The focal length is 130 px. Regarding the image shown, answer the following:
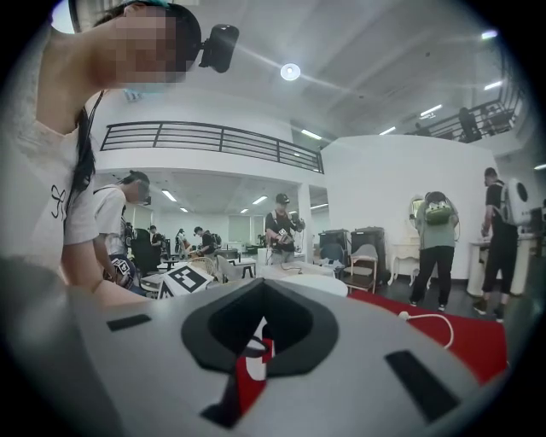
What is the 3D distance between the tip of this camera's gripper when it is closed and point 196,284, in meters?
0.176

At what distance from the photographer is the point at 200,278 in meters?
0.228

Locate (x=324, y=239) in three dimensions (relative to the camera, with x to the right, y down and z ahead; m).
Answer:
(1.063, 0.388, 2.355)

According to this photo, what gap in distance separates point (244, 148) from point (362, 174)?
8.603 ft

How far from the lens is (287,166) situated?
2895 millimetres

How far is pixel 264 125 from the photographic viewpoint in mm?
2937

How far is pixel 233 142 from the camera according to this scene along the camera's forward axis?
8.592 ft

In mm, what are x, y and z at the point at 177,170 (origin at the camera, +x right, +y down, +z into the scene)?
(-1784, -958, 2135)

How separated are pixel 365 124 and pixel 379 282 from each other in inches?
209.56

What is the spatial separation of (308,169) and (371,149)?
153.6 centimetres

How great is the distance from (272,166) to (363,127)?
14.293ft

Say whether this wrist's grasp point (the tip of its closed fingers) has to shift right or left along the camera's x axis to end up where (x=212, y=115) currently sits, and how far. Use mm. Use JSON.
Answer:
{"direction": "left", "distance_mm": 1350}

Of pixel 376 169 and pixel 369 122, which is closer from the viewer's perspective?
pixel 376 169

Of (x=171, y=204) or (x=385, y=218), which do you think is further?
(x=171, y=204)

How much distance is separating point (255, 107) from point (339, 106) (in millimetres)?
2744

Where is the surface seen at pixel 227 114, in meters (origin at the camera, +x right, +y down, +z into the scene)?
(-1.023, -2.557, 2.577)

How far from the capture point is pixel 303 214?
113.33 inches

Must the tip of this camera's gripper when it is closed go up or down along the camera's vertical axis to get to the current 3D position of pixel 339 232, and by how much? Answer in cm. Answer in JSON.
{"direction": "down", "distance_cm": 19.5}

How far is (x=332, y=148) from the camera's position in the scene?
9.751 feet

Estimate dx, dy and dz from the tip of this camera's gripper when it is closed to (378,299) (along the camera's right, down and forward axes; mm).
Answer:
(531, 331, 344)

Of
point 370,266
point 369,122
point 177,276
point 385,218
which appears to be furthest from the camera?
point 369,122

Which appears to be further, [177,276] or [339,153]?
[339,153]

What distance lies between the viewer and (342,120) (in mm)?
3640

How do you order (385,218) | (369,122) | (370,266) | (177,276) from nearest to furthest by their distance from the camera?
(177,276) < (370,266) < (385,218) < (369,122)

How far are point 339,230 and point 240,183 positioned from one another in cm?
260.7

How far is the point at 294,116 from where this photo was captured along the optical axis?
324.1 cm

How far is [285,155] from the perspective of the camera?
10.148ft
